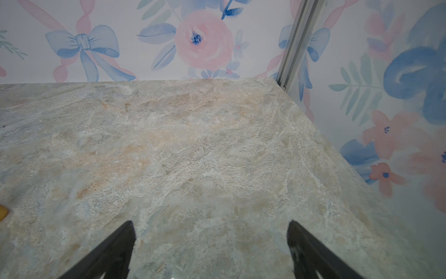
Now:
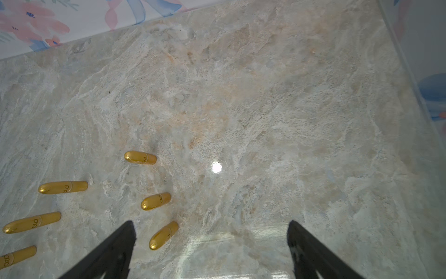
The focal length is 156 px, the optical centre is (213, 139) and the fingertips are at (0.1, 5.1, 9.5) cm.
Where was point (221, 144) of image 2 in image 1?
[128, 194]
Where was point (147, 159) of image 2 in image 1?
out of view
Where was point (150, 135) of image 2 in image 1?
[23, 177]
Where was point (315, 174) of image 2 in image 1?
[258, 239]
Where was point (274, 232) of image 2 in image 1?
out of view
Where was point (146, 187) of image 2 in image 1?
out of view
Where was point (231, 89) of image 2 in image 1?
[161, 135]
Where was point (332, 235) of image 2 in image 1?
out of view
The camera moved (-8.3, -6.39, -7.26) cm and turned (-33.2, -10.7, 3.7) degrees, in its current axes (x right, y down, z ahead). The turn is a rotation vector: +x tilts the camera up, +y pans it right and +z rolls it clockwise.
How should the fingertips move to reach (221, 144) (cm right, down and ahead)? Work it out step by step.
Same point in image 1: (128, 194)
Lens distortion: small
Corrected for the turn = (128, 194) rotated by (33.2, 10.7, -3.7) degrees = (166, 104)
Disparity in x = 166 - 221 = -55 px
Pixels from centre = 166 - 213 = -47 px
Depth = (focal length · move right - pixels from centre · move ahead) / disparity = (156 · (-8.3) - (-47) · (-7.26)) / (-55) = (-1294.8 - 341.22) / (-55) = -1636.02 / (-55) = 29.7 cm
Right of the camera = (x - centre x) · depth / focal length = (221 - 213) · 29.7 / 156 = 1.5 cm
Down from the camera = (y - centre y) · depth / focal length = (144 - 139) · 29.7 / 156 = 1.0 cm
Offset = (right, down, depth) - fingertips = (1.5, 1.0, 29.7) - (0.1, 5.1, 9.5) = (1.4, -4.1, 20.2) cm
Between the fingers? no
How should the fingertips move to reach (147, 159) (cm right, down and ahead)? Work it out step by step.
Same point in image 1: out of view, so can't triangulate
Depth ≈ 27.6 cm
Right of the camera ≈ -11.6 cm
Down from the camera ≈ 3.3 cm
Offset = (right, down, depth) - fingertips = (-11.6, 3.3, 27.6) - (0.1, 5.1, 9.5) = (-11.7, -1.8, 18.1) cm
Between the fingers? no
